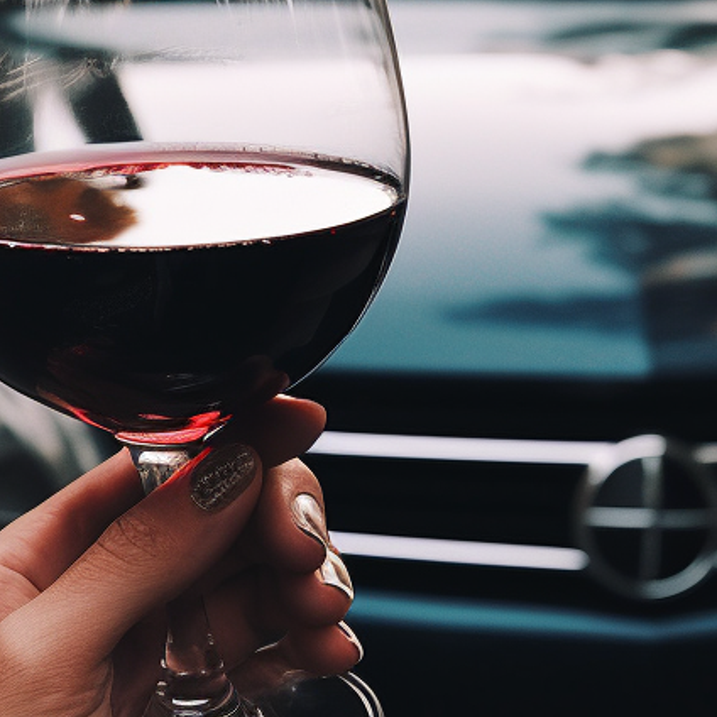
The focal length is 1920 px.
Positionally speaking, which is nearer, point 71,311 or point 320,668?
point 71,311

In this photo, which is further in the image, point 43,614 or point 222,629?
point 222,629

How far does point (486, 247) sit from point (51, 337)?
1.11m

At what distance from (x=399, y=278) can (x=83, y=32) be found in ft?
3.43

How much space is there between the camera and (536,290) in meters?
2.06

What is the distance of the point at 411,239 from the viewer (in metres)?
2.11

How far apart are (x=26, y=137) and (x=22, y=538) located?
30 cm

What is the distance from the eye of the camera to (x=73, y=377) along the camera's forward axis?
108 cm

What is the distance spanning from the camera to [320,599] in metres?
1.29

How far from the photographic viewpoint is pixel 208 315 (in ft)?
3.35

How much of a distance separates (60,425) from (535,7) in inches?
43.1

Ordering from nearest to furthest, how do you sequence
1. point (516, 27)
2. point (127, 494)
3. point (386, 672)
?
point (127, 494), point (386, 672), point (516, 27)

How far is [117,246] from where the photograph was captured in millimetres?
1010

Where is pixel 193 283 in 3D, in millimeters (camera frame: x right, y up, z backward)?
(-87, 40, -1011)

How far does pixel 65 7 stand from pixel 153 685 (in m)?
0.54

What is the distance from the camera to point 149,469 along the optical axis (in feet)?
3.80

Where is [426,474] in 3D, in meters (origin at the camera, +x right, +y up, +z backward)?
(0.07, -0.12, -2.05)

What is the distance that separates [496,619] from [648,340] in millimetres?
329

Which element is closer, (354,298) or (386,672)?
(354,298)

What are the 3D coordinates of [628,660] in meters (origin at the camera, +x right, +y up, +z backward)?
(0.27, -0.31, -2.02)

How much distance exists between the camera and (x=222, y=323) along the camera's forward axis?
3.36 feet

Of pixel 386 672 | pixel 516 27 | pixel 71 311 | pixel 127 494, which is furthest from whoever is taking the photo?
pixel 516 27

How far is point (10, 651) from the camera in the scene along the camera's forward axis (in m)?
1.13
